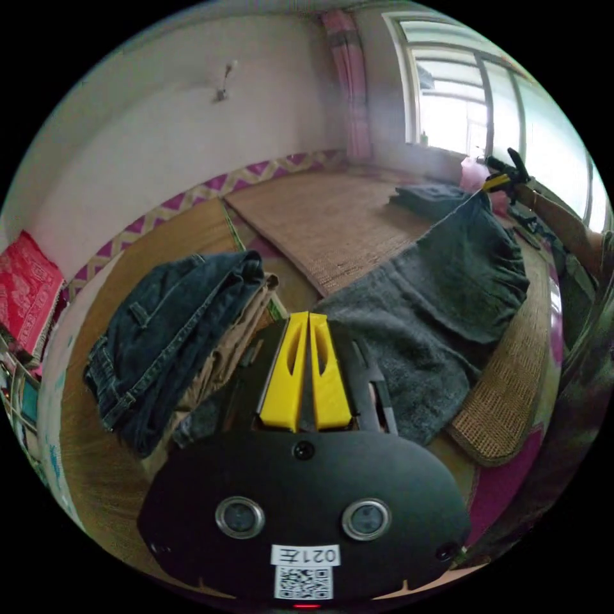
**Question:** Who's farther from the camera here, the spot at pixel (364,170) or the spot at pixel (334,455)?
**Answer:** spot at pixel (364,170)

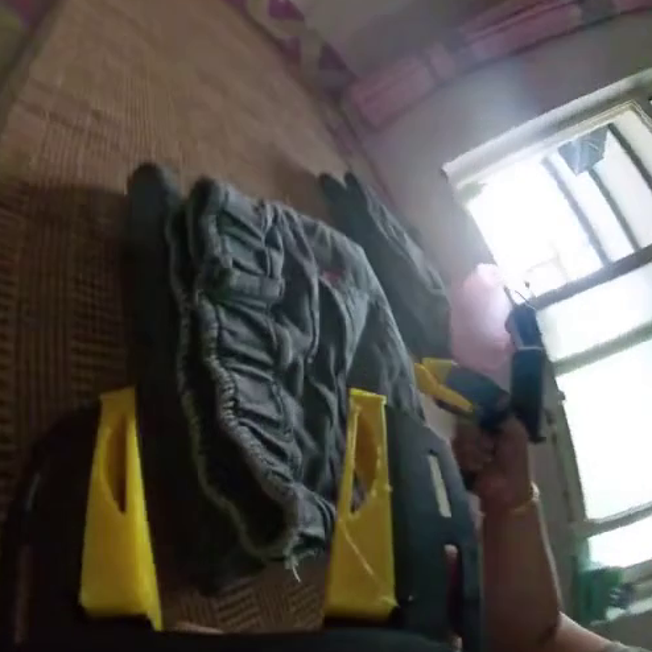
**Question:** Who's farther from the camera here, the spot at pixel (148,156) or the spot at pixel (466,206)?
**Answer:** spot at pixel (466,206)

